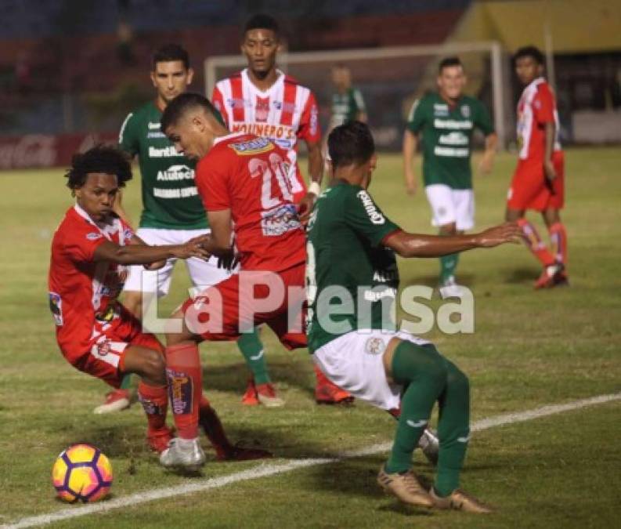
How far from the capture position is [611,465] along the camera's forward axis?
12.9m

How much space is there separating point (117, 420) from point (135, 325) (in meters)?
2.10

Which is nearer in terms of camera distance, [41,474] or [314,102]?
[41,474]

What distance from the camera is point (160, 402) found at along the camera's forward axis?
13830 mm

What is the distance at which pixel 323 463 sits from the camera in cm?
1350

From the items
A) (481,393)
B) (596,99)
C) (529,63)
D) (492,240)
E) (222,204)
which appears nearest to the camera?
(492,240)

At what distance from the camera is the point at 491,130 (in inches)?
1058

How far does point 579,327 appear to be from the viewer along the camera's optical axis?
2140cm

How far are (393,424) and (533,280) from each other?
40.5ft

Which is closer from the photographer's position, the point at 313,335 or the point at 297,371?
the point at 313,335

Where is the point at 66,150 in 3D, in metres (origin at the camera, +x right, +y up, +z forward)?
(-7.30, 3.42, 77.80)

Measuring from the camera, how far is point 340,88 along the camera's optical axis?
55142 mm

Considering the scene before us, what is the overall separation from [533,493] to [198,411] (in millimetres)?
2042

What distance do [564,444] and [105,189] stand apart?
2.78 meters

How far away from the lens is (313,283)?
38.9ft

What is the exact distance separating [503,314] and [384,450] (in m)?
9.23

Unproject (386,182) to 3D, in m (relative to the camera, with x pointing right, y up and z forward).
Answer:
(1.60, 1.74, 55.02)

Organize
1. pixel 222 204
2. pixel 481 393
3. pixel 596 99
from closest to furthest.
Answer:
pixel 222 204, pixel 481 393, pixel 596 99

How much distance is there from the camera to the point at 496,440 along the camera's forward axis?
14237 millimetres

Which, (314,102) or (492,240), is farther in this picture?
(314,102)

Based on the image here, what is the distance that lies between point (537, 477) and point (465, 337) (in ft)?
27.5

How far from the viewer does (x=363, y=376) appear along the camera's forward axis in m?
11.4

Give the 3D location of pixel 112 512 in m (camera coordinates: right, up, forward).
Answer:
(-0.90, -1.13, 11.82)
